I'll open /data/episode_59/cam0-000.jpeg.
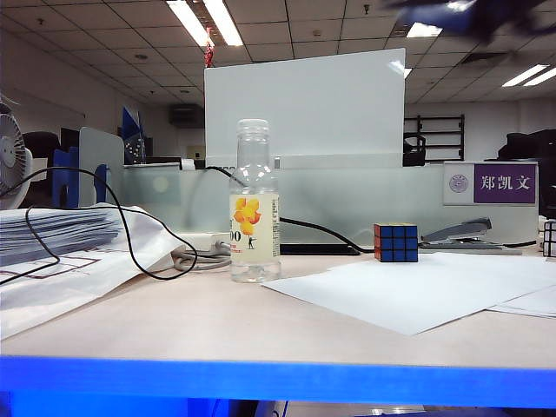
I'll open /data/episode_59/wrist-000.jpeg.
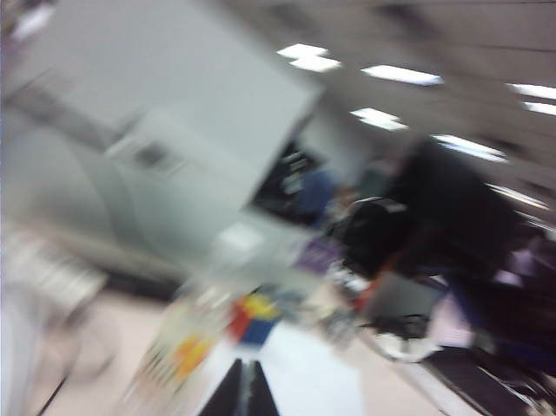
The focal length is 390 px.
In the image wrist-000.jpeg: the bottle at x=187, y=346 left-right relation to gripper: Left.
